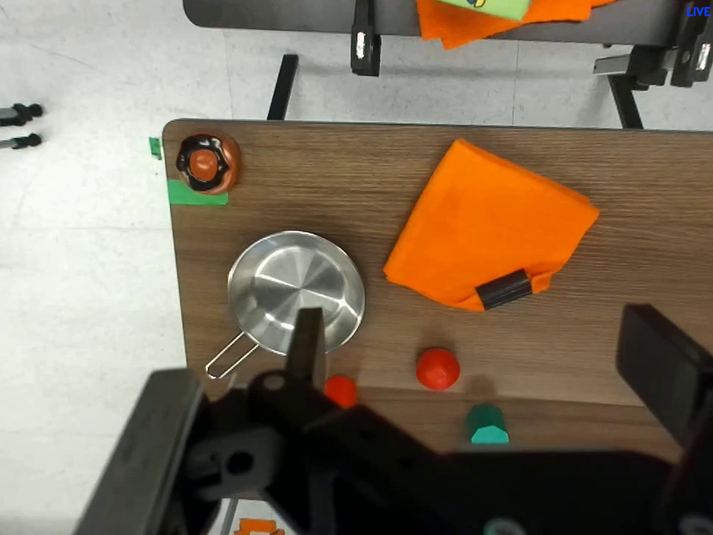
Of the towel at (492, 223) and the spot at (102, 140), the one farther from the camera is the spot at (102, 140).
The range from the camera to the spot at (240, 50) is 1166mm.
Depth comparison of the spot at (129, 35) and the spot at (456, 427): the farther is the spot at (129, 35).
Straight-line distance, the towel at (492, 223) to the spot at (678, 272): 197mm.
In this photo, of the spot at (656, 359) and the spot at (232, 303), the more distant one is the spot at (232, 303).
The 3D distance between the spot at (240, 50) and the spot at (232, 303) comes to 785mm.
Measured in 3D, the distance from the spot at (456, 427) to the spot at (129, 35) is 1059mm.
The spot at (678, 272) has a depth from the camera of 535mm.
